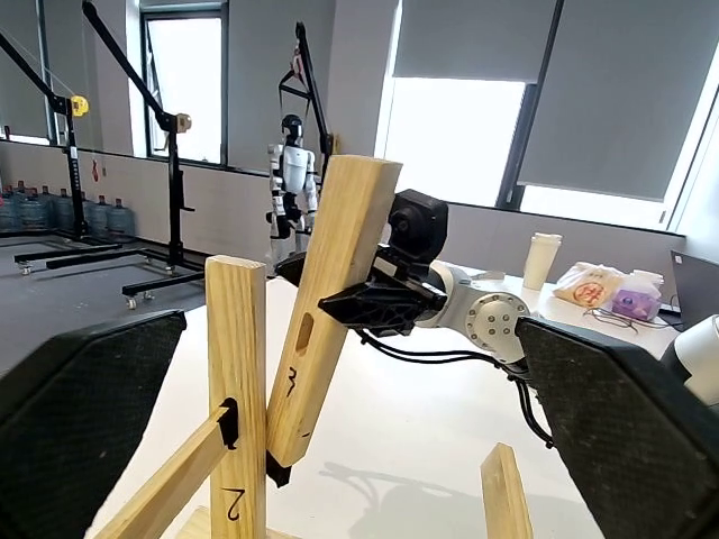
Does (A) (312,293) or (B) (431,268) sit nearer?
(A) (312,293)

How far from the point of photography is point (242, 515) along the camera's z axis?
220 mm

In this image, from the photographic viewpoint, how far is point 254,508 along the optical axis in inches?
8.85

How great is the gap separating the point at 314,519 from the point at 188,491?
18.1 cm

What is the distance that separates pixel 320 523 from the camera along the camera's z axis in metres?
0.30

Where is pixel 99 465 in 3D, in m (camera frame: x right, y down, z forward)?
(-0.051, 0.034, 0.067)

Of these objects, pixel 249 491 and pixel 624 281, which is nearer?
pixel 249 491

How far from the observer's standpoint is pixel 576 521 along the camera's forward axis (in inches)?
13.14

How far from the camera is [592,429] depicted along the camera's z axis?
0.07 meters

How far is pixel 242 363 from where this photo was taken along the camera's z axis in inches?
8.22

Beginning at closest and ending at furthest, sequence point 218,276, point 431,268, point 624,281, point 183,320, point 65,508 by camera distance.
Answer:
point 65,508
point 183,320
point 218,276
point 431,268
point 624,281

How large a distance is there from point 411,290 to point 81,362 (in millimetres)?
188

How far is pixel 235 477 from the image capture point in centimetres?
21.6

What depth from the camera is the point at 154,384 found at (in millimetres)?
83

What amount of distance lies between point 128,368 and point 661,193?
113.62 inches

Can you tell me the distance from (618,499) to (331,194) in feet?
0.55

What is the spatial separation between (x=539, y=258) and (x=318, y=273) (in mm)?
1086

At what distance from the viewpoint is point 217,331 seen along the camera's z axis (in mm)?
207

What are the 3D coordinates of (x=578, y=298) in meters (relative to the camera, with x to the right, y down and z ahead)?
(0.650, 0.012, 1.016)

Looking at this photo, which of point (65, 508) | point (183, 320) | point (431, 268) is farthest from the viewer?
point (431, 268)

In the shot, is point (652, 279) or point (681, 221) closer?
point (652, 279)

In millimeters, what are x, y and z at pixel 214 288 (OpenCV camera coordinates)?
(-87, -4, 205)

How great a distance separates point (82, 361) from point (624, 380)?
0.322 ft
